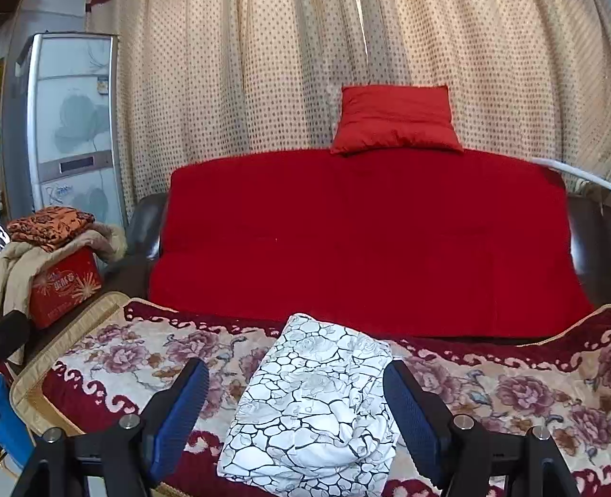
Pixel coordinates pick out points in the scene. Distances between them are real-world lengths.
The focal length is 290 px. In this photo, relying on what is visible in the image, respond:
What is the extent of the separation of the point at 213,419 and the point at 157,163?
127.0 centimetres

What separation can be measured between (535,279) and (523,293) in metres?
0.067

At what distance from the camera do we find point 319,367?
1.445 feet

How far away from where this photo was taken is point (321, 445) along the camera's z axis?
0.898ft

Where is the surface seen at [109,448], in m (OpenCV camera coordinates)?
(-0.058, 0.058, 0.056)

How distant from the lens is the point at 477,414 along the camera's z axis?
0.391 meters

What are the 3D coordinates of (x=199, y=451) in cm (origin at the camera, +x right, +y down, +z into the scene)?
(-17.3, 33.0, 37.2)

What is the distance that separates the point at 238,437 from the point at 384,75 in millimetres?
1267

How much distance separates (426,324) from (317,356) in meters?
0.354

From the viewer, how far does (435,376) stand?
524mm

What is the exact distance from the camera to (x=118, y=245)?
1.021 m

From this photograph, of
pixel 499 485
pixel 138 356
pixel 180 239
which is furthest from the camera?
pixel 180 239

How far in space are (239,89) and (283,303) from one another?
919 mm

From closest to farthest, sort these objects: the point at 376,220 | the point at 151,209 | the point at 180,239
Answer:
the point at 376,220, the point at 180,239, the point at 151,209

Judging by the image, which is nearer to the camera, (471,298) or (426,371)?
(426,371)

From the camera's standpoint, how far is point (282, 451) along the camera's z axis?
0.283 m

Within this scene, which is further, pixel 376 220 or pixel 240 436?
pixel 376 220

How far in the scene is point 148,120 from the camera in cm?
122.0

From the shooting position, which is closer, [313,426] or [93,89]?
[313,426]

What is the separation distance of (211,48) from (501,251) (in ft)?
4.488

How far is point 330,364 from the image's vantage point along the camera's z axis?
44.4cm

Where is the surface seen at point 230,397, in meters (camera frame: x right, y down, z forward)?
(-0.142, 0.282, 0.491)

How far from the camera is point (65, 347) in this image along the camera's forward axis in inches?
25.17
